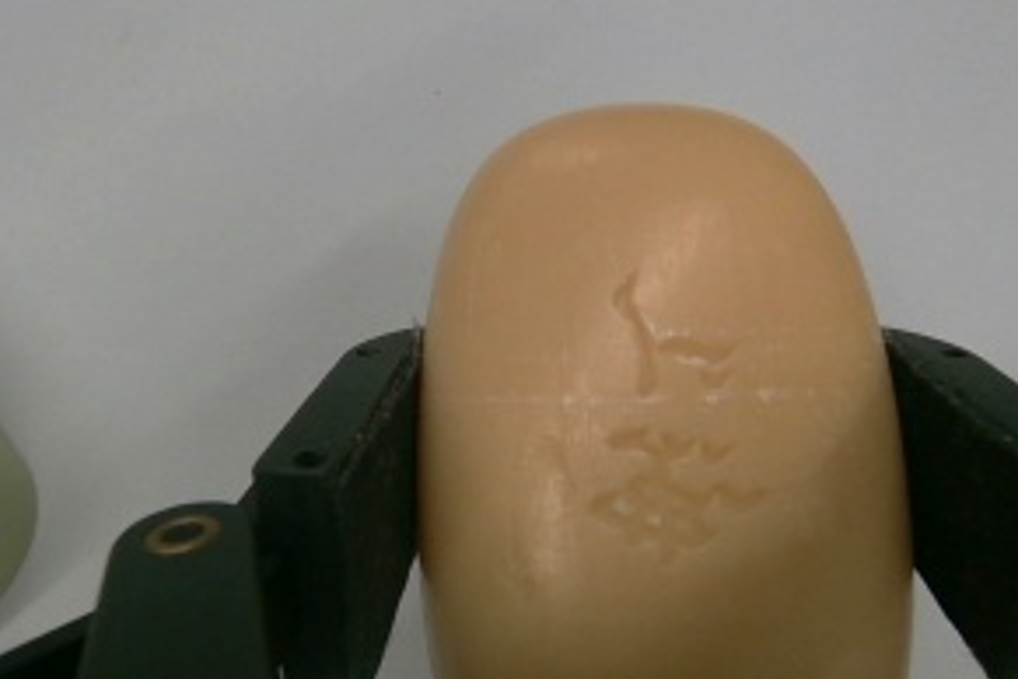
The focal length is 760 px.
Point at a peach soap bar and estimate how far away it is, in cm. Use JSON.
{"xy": [666, 526], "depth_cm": 7.4}
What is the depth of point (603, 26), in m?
0.19
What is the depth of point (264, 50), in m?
0.19
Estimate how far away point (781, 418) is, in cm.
7.8
